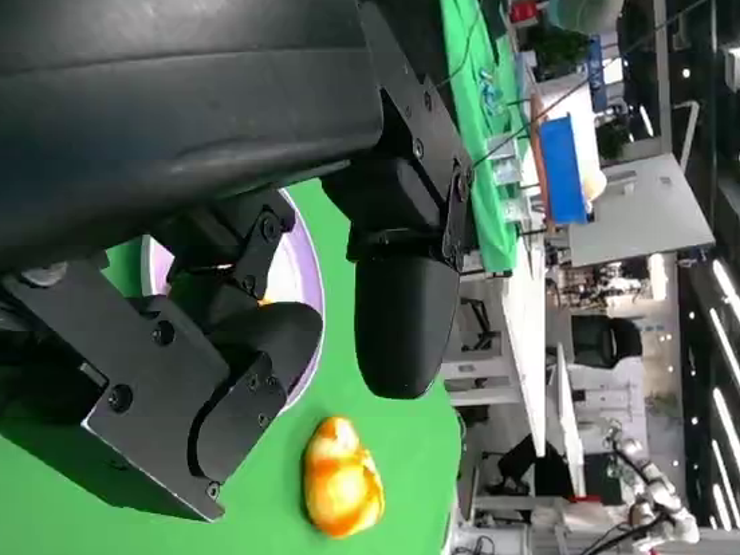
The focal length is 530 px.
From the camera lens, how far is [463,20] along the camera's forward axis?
99.5 centimetres

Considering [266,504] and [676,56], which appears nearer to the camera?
[266,504]

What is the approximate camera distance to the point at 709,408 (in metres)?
4.369

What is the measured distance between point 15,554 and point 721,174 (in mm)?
5627

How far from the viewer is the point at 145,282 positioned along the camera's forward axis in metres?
0.298

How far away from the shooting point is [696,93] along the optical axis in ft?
14.537

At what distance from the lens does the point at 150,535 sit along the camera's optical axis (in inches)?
11.91

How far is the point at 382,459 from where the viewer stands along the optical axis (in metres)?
0.601

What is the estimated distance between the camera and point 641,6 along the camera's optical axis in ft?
13.363

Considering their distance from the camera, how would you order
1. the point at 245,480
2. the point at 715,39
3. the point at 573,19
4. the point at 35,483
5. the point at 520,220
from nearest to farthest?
the point at 35,483 < the point at 245,480 < the point at 520,220 < the point at 573,19 < the point at 715,39

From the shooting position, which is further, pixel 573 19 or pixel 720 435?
pixel 720 435

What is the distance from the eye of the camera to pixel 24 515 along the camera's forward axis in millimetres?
244

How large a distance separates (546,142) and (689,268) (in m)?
4.075

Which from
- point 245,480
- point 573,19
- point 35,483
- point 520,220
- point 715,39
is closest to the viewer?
point 35,483

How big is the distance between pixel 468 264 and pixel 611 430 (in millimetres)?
1749

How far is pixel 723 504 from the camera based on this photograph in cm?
438.3

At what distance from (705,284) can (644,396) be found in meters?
1.100

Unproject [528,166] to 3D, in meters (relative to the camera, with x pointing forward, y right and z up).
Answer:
(1.151, 0.349, 0.244)

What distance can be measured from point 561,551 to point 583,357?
4.181 ft

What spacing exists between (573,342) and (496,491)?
110.1 centimetres

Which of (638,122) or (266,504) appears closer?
(266,504)

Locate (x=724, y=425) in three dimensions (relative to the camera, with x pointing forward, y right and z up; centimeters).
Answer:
(430.7, 302.5, -127.0)

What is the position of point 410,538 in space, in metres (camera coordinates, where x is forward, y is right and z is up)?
(0.637, 0.050, -0.322)
